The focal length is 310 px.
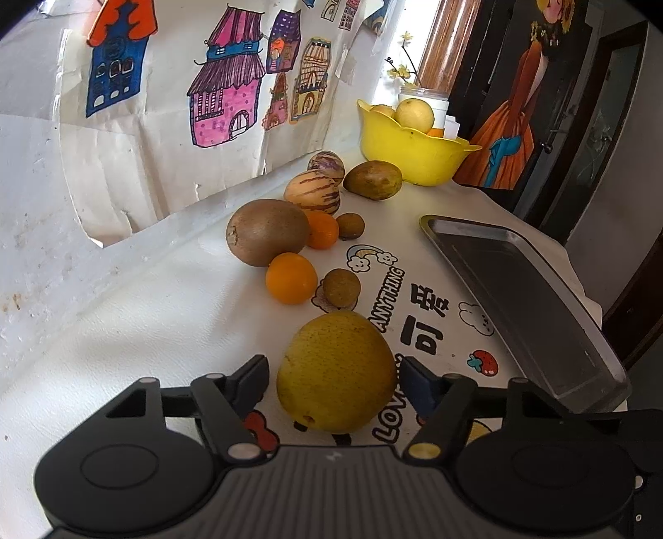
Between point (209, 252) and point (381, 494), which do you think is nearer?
point (381, 494)

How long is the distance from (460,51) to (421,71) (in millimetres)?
95

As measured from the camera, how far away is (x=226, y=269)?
0.220 metres

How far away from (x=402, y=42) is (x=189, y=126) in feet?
1.639

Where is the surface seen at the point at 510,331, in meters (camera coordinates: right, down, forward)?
(0.166, 0.041, 0.254)

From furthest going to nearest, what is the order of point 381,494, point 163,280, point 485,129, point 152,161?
1. point 485,129
2. point 163,280
3. point 152,161
4. point 381,494

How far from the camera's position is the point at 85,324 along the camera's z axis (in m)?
0.144

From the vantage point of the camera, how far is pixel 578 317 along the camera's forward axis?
0.991 feet

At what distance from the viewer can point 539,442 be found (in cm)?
5.4

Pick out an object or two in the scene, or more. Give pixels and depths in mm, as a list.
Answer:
- large yellow pear (336, 371): 117 mm
- yellow bowl (408, 156): 422 mm
- dark metal tray (526, 307): 293 mm
- kiwi (267, 230): 199 mm
- brownish fruit (373, 179): 363 mm

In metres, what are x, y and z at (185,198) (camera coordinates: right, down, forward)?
(-0.104, -0.063, 0.191)

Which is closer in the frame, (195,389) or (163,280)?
(195,389)

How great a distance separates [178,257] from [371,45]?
45.1cm

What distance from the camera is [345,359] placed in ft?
0.392

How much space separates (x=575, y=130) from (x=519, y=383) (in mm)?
2577

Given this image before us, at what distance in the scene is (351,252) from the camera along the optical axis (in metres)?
0.283

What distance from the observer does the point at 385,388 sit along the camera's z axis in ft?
0.399

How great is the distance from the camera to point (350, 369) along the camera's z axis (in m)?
0.117
